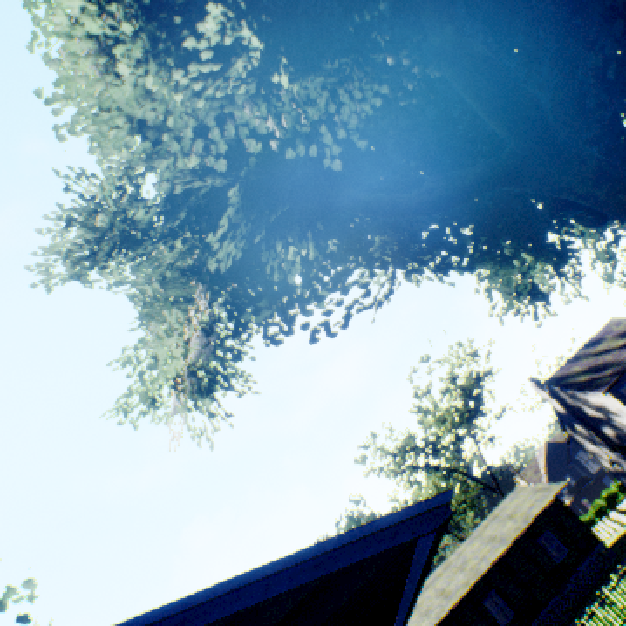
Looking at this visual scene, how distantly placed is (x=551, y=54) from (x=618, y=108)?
5.18m

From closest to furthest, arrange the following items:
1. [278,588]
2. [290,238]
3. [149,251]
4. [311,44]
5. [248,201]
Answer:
[278,588] < [311,44] < [248,201] < [290,238] < [149,251]

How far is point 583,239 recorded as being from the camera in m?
36.7

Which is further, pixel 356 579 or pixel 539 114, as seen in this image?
pixel 539 114

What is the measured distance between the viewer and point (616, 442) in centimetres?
4914

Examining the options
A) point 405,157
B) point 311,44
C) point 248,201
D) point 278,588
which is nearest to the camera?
point 278,588

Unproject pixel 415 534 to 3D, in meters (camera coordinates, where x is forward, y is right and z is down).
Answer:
(4.60, 0.80, 1.68)

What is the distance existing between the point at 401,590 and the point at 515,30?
60.2 feet

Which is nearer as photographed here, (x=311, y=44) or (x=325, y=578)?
(x=325, y=578)

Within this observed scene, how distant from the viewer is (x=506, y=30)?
1870 centimetres

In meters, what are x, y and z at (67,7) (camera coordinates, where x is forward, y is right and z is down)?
(13.72, -6.41, -7.97)

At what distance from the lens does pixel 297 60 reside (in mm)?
14804

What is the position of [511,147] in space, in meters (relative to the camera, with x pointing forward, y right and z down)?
(22.02, 8.17, -6.87)

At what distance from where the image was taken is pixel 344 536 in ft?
14.9

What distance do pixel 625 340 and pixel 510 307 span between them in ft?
84.2

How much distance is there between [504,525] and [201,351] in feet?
81.8

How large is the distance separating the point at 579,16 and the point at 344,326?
52.9ft

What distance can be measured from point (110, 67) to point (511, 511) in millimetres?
36114

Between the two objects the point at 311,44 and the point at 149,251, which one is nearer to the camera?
the point at 311,44

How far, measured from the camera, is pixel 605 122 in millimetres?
28639

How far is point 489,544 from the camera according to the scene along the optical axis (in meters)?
37.2

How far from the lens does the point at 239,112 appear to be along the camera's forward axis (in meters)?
17.4

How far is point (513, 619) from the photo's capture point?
34.2 meters
